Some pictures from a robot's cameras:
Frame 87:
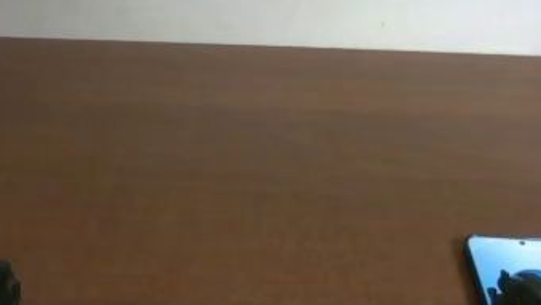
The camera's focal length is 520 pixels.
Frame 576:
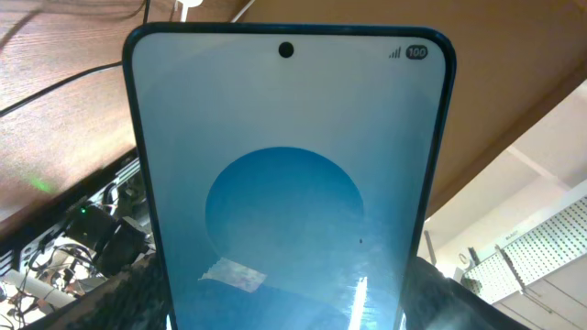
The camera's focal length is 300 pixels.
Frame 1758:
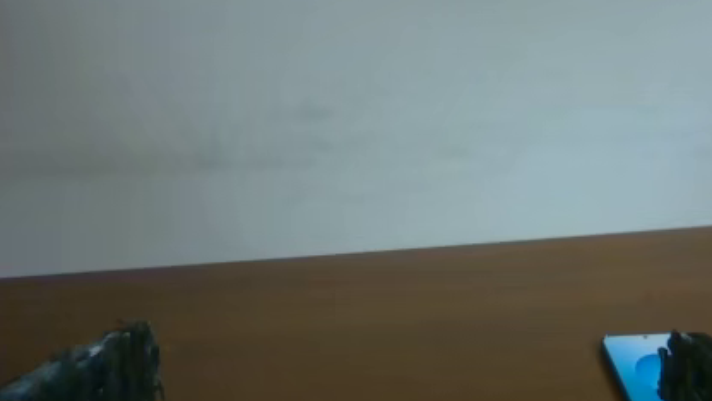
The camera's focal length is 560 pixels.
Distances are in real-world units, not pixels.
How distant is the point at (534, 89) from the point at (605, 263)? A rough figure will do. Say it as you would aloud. two hundred seven millimetres
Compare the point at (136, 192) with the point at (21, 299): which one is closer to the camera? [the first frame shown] the point at (21, 299)
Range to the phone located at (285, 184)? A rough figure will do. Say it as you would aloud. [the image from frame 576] eighty-one millimetres
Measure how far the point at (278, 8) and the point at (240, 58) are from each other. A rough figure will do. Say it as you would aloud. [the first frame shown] seventy-five millimetres
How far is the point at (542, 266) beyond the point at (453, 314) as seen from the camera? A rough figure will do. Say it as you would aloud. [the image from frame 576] one thousand six hundred eighty-one millimetres
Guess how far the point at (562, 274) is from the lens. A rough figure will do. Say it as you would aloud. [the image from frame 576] one thousand six hundred eighty-two millimetres
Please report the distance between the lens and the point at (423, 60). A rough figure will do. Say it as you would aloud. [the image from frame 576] sixty-eight millimetres
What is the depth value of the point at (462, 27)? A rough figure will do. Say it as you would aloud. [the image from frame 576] six hundred ninety-nine millimetres
